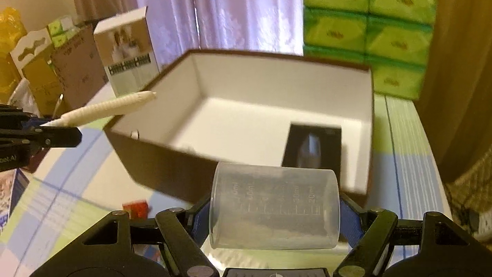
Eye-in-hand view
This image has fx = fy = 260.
To reach the cup, which way would the box at (180, 159) need to slide across the image, right or left?
right

How must the black carton at (313, 147) translate in the camera frame (left/right, up/down, forward/back) to arrive where the box at (180, 159) is? I need it in centimetres.
left: 15.7, down: 1.0 and back: 8.8

With the camera as the reference point, is the cup closer or farther than the black carton at (313, 147)?
closer

Looking at the gripper camera image, is the cup narrower than 8 cm? Reply YES or NO.
YES.

Using the black carton at (313, 147) as the anchor, which vertical direction in the image is the cup? Answer up or down.
down

